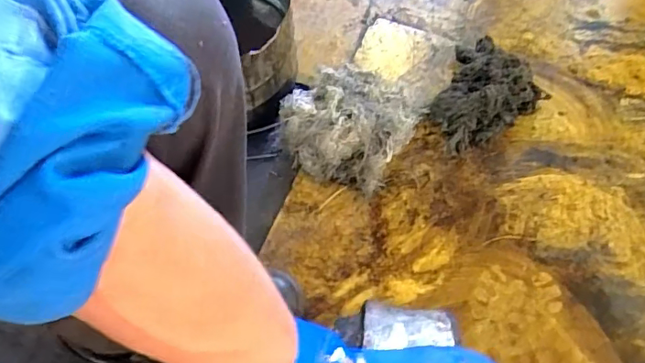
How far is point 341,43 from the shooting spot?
33.08 inches

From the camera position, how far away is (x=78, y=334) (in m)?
0.506

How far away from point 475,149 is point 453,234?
0.448ft

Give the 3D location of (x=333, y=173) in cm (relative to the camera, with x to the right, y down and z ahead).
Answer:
(1.6, -1.1, 71.2)

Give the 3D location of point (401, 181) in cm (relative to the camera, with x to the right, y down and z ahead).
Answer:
(11.2, -0.1, 73.0)

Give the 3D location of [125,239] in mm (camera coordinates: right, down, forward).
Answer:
(-70, 21, 184)

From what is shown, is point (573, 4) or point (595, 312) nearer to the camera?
point (595, 312)

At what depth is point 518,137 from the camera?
2.492ft

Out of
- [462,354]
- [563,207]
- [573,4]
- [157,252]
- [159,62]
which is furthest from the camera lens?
[573,4]

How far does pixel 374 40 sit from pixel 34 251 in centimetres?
74.4

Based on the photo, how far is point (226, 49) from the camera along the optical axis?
26.9 centimetres

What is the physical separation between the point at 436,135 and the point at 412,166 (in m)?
0.064

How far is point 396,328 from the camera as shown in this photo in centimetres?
43.9

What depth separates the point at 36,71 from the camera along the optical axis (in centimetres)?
16.3

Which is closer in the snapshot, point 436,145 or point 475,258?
point 475,258

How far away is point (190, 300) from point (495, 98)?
60.0 centimetres

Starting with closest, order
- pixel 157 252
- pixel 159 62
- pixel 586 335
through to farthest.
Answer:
1. pixel 159 62
2. pixel 157 252
3. pixel 586 335

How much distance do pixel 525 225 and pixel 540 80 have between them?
0.246 m

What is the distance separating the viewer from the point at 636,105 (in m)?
0.797

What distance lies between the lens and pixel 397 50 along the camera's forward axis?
82.3 cm

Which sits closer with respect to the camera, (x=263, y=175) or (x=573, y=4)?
(x=263, y=175)

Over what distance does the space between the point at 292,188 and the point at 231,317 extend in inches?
19.13

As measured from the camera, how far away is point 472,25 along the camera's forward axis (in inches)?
33.96
